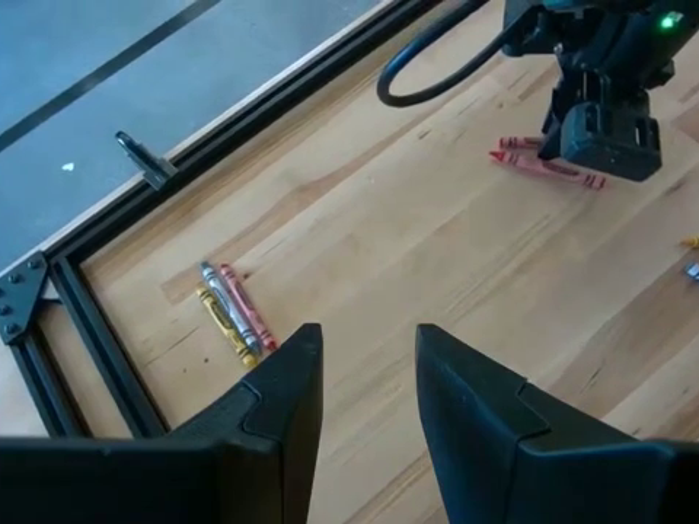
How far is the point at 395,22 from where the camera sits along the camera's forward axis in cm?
46.1

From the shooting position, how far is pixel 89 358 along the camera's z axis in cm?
37.3

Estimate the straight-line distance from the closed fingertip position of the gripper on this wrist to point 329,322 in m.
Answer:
0.263

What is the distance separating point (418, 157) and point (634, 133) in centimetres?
17.0

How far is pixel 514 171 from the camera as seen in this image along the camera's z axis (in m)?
0.398

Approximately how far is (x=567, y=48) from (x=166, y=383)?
14.65 inches

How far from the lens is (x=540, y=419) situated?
64 millimetres

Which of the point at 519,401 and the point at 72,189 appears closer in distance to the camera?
the point at 519,401

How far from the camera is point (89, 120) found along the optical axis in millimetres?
1611

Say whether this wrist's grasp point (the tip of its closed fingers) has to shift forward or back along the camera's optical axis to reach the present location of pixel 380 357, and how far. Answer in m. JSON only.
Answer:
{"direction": "forward", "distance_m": 0.247}

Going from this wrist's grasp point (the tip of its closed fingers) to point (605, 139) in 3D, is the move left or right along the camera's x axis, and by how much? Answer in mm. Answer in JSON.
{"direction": "right", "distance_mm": 141}

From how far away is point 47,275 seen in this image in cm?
39.0

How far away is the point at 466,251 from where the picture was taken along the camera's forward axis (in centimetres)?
37.8

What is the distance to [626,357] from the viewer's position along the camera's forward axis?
33.6 cm

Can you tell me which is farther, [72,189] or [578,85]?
[72,189]

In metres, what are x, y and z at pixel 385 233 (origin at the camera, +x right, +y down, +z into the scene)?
(0.029, -0.023, 0.392)

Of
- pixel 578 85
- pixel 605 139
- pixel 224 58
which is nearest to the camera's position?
pixel 605 139

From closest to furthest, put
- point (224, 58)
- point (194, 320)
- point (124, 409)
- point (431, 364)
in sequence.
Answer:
point (431, 364) < point (124, 409) < point (194, 320) < point (224, 58)

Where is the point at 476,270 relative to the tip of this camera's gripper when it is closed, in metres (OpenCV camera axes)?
(0.093, -0.014, 0.262)

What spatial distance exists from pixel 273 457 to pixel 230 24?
1919 mm

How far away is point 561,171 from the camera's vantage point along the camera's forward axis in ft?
1.290

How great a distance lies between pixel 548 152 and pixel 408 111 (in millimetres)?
128

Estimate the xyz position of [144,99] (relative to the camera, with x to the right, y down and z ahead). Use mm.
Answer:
(-714, -567, 1614)

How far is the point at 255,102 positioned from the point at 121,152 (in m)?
1.309

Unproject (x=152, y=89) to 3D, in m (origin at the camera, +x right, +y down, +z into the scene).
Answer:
(-0.694, -0.607, 1.627)

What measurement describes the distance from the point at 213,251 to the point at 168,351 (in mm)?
92

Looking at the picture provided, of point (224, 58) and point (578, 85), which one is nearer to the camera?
point (578, 85)
